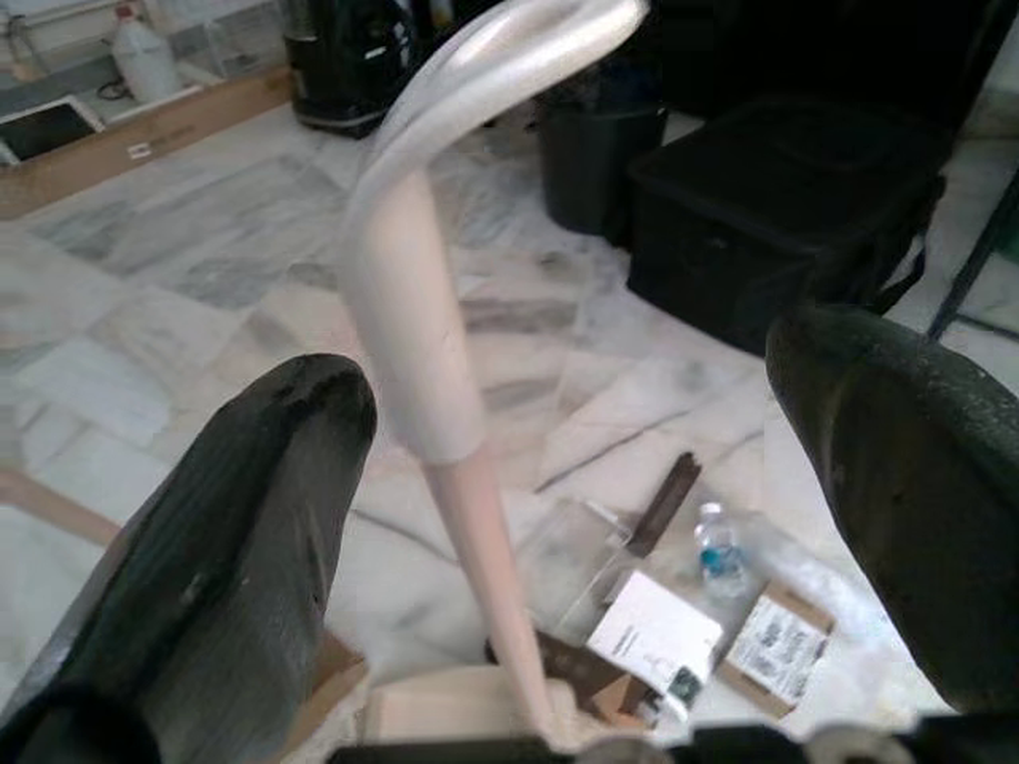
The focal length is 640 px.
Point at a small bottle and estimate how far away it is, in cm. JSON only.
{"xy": [723, 569], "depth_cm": 77.4}
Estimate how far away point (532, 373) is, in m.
1.046
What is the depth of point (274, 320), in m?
1.172
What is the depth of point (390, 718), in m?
0.702
